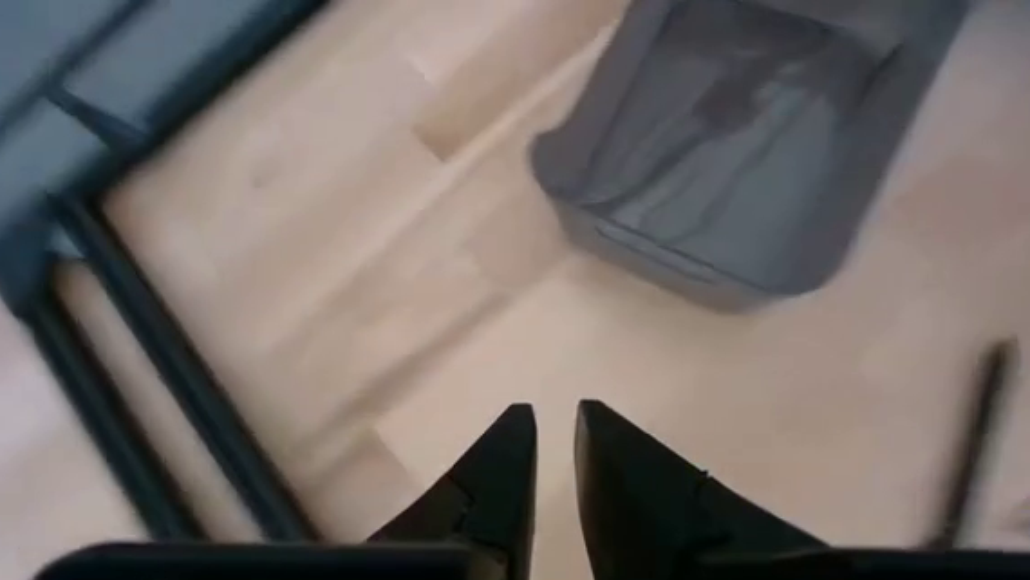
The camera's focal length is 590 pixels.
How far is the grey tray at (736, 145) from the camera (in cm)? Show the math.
True size ≈ 15.8 cm
Edge pixels: (613, 39), (882, 176)
Size in the image = √((882 - 613)² + (176 - 39)²) = 302 px
Distance from the camera = focal length × true size / size in the image = 590 × 15.8 / 302 = 30.9 cm
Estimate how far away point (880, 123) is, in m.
0.310
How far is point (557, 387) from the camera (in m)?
0.323
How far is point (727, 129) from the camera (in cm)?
33.2
